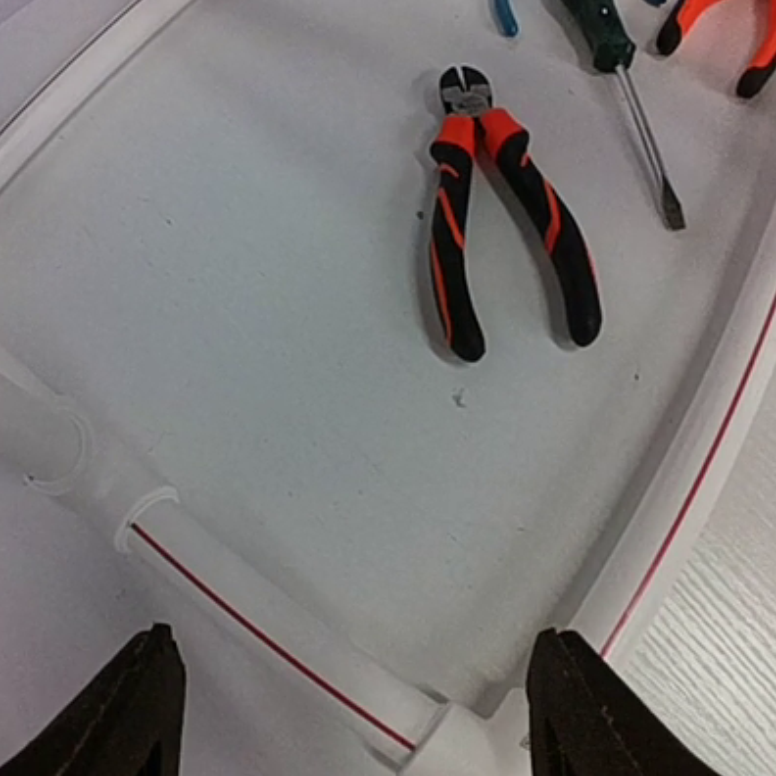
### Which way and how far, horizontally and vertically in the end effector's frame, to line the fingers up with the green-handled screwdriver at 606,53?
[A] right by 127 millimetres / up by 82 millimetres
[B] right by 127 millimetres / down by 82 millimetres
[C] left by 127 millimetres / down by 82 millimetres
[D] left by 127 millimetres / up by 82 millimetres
A

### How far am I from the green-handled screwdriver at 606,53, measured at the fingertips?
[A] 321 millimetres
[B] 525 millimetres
A

